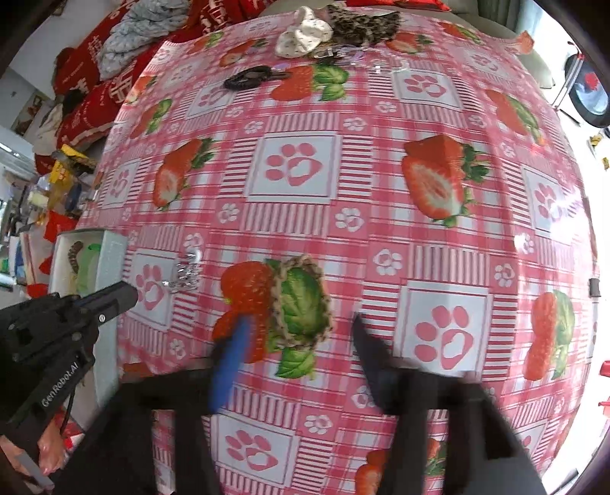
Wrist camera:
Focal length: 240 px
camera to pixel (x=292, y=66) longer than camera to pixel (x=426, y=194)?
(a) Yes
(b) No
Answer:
(a)
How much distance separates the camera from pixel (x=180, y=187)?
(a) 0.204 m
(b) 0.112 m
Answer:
(a)
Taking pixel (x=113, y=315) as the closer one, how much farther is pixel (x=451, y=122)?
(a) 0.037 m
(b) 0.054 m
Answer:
(a)
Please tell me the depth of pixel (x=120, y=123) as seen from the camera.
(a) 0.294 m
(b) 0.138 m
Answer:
(a)
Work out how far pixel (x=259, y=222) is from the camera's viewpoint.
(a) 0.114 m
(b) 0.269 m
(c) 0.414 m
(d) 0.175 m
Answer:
(d)
